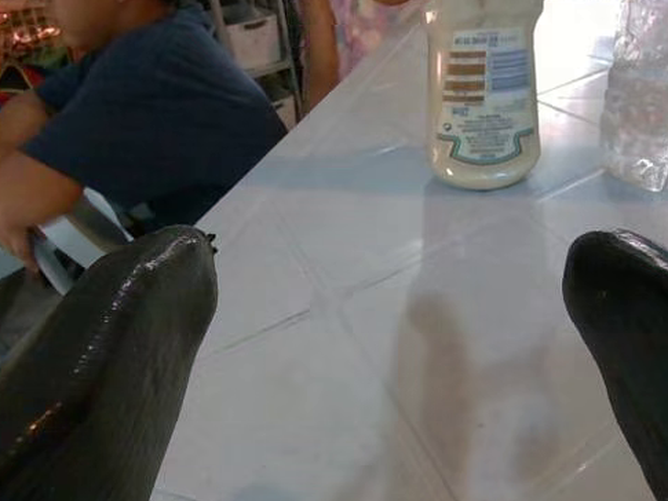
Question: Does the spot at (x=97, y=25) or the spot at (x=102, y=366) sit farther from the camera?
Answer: spot at (x=97, y=25)

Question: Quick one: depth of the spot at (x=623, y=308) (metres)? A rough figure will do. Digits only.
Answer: 0.08

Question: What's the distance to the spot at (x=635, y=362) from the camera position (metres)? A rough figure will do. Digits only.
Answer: 0.08

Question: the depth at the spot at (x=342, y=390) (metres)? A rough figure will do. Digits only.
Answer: 0.20

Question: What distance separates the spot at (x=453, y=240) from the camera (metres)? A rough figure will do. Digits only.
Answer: 0.26

